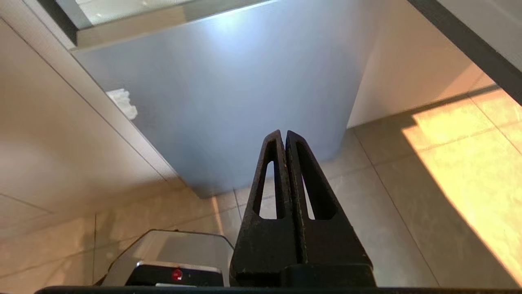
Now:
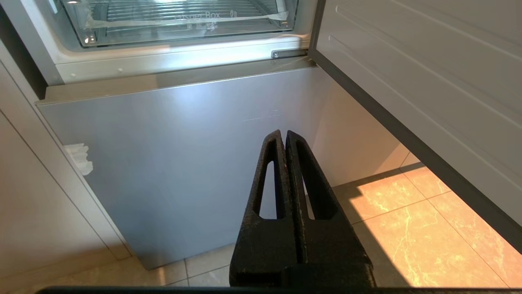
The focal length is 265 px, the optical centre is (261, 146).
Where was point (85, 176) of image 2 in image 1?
[132, 120]
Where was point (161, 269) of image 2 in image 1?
[214, 198]
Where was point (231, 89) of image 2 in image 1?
[268, 14]
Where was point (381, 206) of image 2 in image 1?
[438, 136]
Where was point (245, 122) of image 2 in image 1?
[286, 53]
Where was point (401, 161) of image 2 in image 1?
[470, 84]
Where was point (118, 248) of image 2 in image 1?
[174, 180]
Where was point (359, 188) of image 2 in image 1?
[415, 116]
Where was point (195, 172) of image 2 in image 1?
[236, 110]
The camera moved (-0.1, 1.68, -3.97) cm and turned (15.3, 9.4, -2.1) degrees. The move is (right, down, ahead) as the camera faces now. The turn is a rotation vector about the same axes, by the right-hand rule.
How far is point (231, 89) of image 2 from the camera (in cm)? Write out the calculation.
Match in image 1: (268, 14)
Lens distortion: small
Without the rotation = (268, 14) rotated by (-15.3, -9.4, 2.1) degrees = (229, 93)
Shift in y = 93 - 89 = 4 px, too small to triangulate
Depth by eye ≈ 58.8 cm
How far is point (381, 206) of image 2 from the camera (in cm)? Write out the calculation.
Match in image 1: (438, 136)
Lens distortion: small
Without the rotation = (438, 136) rotated by (-15.3, -9.4, 2.1) degrees = (384, 211)
Shift in y = 211 - 206 = 5 px, too small to triangulate
Depth by eye ≈ 131.1 cm
